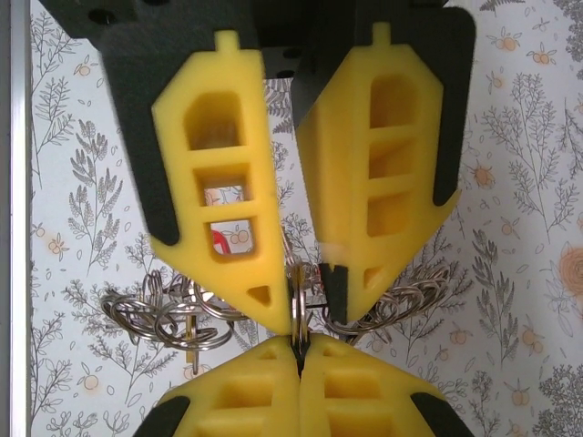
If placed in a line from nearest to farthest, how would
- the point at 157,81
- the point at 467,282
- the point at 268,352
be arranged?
the point at 157,81 < the point at 268,352 < the point at 467,282

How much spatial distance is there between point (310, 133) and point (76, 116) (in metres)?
0.234

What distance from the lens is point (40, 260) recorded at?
0.242 meters

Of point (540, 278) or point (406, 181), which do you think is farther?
point (540, 278)

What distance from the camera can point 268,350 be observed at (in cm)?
8.2

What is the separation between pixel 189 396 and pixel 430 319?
9.92 inches

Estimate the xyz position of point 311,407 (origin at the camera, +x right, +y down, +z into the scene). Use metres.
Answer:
(0.003, 0.032, 0.060)

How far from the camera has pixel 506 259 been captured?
294mm

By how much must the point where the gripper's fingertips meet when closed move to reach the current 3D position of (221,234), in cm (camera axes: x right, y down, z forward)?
(-5.4, -2.4, 16.8)

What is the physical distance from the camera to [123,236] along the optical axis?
0.252 m

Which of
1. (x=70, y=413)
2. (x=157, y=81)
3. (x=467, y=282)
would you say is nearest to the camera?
(x=157, y=81)

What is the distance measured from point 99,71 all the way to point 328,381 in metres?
0.287

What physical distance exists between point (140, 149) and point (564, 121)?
38.6 centimetres

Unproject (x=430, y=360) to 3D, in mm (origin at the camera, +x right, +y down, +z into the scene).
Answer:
(105, 110, 273)

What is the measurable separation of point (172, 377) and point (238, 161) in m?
0.227

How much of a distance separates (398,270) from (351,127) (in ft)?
0.117

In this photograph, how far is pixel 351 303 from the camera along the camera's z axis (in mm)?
83

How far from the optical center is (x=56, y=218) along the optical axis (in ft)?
0.812

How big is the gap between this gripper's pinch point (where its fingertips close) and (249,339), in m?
0.173

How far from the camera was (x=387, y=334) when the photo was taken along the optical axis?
271 mm

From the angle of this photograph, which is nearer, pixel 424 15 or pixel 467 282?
pixel 424 15

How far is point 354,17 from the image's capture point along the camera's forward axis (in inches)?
2.47

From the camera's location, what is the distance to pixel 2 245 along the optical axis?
24.1 cm

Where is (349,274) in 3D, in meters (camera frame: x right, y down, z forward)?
(0.012, 0.013, 0.080)

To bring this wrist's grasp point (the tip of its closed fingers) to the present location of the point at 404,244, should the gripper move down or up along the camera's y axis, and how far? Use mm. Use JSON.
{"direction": "up", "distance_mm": 30}

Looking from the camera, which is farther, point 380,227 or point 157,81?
point 380,227

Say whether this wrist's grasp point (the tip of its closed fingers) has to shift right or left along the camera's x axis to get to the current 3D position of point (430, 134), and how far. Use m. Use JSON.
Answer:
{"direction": "right", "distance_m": 0.027}
